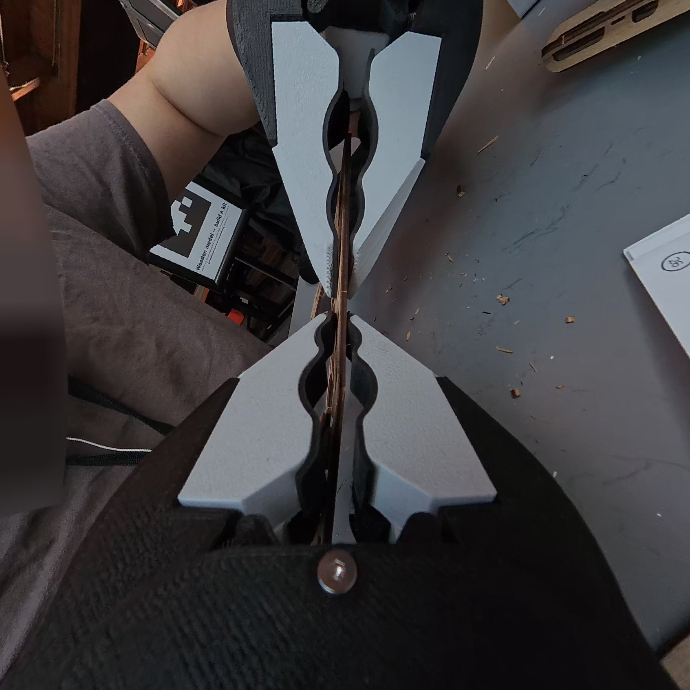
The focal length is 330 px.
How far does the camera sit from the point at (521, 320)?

Maybe 5.0 inches.

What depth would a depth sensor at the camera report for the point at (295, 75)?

4.9 inches or so.

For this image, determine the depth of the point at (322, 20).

4.9 inches or so.

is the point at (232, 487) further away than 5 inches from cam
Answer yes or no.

no

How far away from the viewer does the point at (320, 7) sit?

Estimated at 4.7 inches.

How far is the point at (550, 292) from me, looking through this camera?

4.8 inches from the camera.

